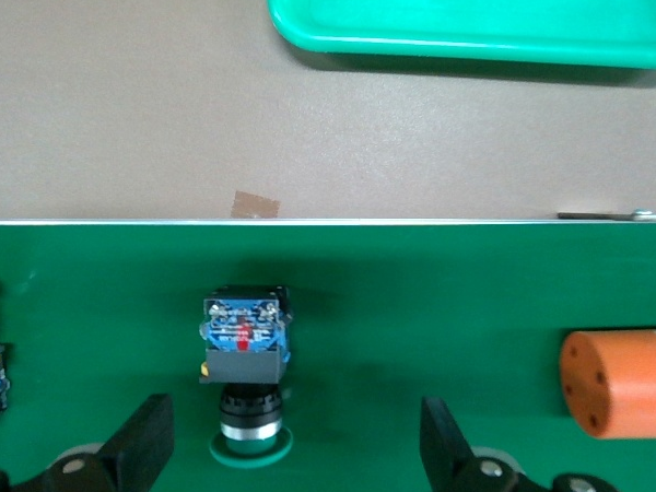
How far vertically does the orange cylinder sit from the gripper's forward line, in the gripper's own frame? Go 1.1 cm up.
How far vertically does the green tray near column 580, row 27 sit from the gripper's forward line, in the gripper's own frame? Go 18.1 cm up.
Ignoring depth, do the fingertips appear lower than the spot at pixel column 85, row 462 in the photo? No.
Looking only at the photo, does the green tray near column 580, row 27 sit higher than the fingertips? Yes.
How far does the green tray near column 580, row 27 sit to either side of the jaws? Approximately 15.8 cm right.
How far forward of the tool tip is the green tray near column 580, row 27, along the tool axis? I'd say 9.9 cm.
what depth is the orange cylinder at Roughly 16.9 cm.
